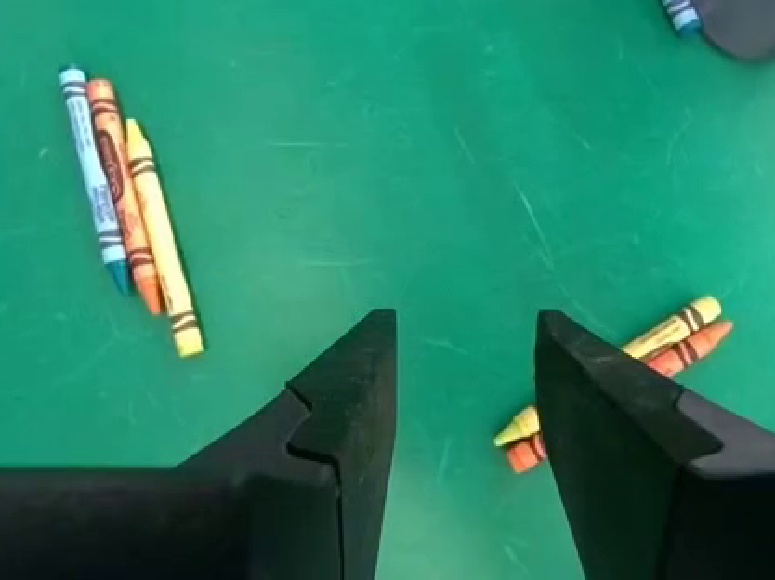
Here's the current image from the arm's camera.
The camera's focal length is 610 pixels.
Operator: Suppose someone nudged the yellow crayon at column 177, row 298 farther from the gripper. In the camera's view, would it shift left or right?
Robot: left
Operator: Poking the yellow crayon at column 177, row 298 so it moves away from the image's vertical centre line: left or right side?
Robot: right
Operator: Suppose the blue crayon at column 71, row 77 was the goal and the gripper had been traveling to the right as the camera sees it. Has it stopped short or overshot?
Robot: overshot
